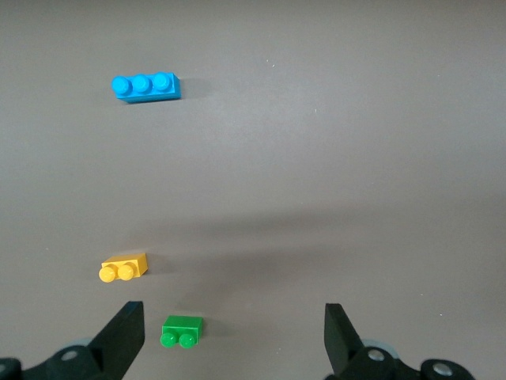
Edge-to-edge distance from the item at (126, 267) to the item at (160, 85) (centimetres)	25 cm
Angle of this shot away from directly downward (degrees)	6°
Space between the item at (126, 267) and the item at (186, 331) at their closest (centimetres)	9 cm
